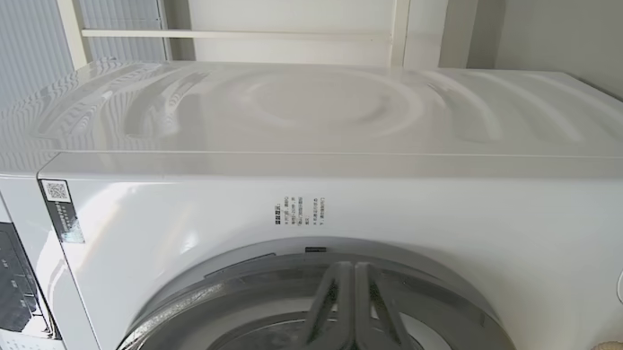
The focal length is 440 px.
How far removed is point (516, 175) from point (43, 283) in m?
0.456

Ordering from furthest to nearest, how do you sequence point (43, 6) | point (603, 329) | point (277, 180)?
point (43, 6)
point (603, 329)
point (277, 180)

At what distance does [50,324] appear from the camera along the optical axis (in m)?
0.450

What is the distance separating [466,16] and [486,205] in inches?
33.32

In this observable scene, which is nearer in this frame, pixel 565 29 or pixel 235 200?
pixel 235 200

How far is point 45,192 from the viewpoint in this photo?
0.382 meters

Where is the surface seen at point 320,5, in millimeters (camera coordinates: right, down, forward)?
(24, -428, 1141)

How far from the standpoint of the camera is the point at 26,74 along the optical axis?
119.7cm

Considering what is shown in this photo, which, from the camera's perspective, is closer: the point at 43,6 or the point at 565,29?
the point at 565,29

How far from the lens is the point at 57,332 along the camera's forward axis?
455 millimetres

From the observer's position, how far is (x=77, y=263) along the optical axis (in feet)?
1.377

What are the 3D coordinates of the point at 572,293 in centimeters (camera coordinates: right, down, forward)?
(28.4, 12.9, 45.0)

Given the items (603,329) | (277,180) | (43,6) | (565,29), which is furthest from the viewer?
(43,6)

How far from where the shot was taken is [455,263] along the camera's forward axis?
42.9 centimetres

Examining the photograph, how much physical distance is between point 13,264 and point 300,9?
91.9cm

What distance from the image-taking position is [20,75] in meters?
1.200

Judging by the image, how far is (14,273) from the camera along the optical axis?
0.423 m

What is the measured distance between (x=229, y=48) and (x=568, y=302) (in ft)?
3.271

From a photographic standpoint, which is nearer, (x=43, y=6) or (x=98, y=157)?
(x=98, y=157)

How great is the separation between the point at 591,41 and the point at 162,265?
742 millimetres

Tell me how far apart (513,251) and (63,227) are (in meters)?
0.424

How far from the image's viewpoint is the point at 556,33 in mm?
825

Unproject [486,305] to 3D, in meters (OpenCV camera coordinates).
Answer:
(0.174, 0.131, 0.420)
